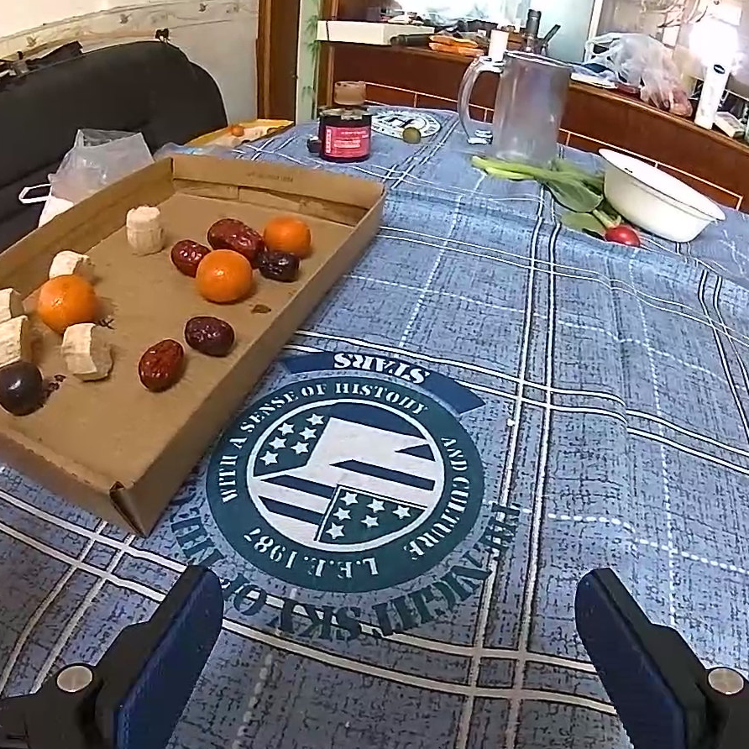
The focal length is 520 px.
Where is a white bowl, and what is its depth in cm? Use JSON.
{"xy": [646, 194], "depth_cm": 41.8}
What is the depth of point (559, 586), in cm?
18.7
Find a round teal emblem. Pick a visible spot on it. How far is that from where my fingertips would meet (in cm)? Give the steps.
Where the fingertips would meet: pixel (401, 572), depth ≈ 12.9 cm
Round teal emblem: pixel (347, 486), depth ≈ 21.4 cm
Forward = object depth - fingertip depth = 21.4 - 12.9 = 8.5 cm
Right of the fingertips ≈ -2.2 cm
Down from the fingertips ≈ -1.3 cm
Distance = √(forward² + right² + down²) = √(8.5² + (-2.2)² + (-1.3)²) = 8.9 cm
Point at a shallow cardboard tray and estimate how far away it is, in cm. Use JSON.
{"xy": [109, 444], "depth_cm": 20.8}
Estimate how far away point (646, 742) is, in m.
0.07
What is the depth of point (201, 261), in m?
0.28
